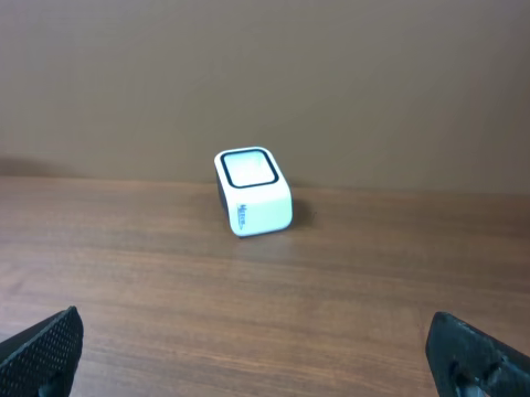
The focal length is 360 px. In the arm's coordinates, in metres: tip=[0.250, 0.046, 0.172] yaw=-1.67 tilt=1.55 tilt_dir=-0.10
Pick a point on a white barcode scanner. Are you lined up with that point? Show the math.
White barcode scanner: pixel (254, 189)
Where the gripper would land if it went straight down: below the image
Gap right in the image ≈ -0.006 m
Gap up in the image ≈ 0.373 m
Image right, in the arm's axes = (cos(yaw), sin(yaw)) = (cos(-1.67), sin(-1.67)) = (-0.099, -0.995)
Image up, in the arm's axes = (-sin(yaw), cos(yaw)) = (0.995, -0.099)
Move = gap right * image right + gap up * image up = -0.006 * (-0.099, -0.995) + 0.373 * (0.995, -0.099) = (0.372, -0.031) m
Target = tip + move = (0.250, 0.046) + (0.372, -0.031) = (0.622, 0.015) m
Distance to move = sqrt(0.372^2 + (-0.031)^2) = 0.373 m
Lined up (within 0.02 m)? 0.373 >= 0.02, so no
